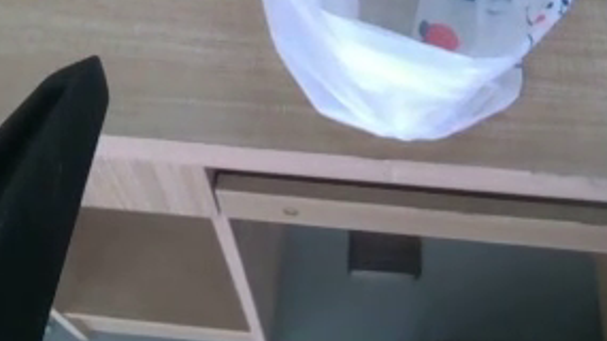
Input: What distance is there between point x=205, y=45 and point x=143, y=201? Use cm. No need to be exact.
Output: 15 cm
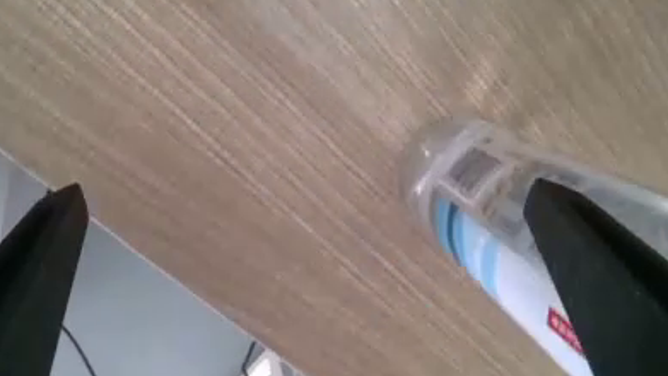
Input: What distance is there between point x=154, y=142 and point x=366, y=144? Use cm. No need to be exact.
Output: 10 cm
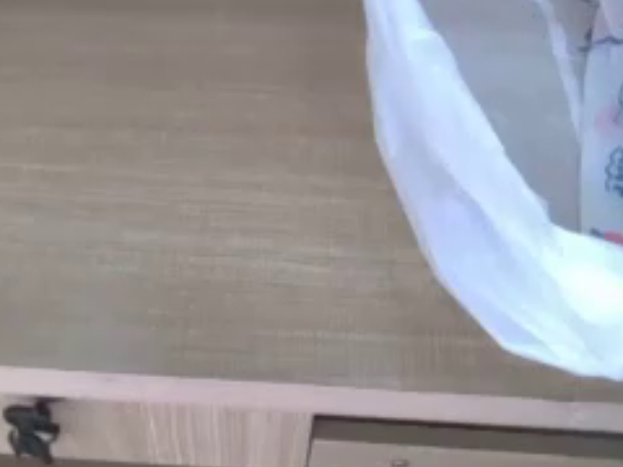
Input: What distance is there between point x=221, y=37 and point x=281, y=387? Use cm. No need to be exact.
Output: 25 cm
